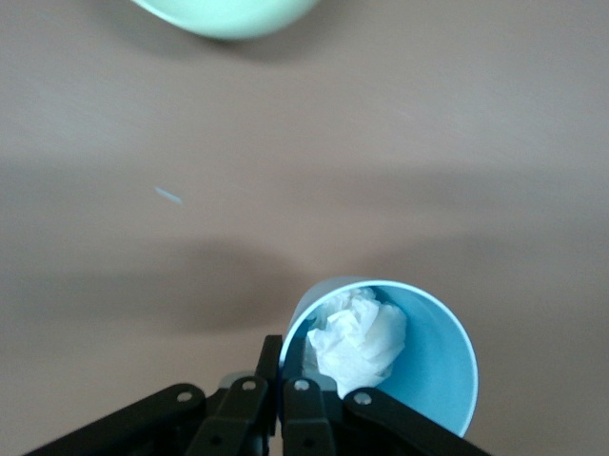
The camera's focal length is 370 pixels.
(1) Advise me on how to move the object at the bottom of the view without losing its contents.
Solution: Grip its side gently and keep it upright so the crumpled white material stays inside.
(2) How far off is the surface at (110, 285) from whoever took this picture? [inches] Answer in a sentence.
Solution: The range from the camera to the surface at (110, 285) is 10.9 inches.
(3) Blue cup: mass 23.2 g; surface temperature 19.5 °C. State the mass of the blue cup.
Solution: 23.2 g
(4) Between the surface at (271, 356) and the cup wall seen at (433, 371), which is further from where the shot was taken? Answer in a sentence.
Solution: Between the cup wall seen at (433, 371) and the surface at (271, 356), the more distant from the lens is the cup wall seen at (433, 371).
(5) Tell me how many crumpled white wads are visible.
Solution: There is one crumpled white wad.
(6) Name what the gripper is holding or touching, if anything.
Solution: the rim of a cup
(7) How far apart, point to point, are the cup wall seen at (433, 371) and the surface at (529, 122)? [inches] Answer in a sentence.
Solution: distance from the cup wall seen at (433, 371) to the surface at (529, 122) is roughly 8.7 inches
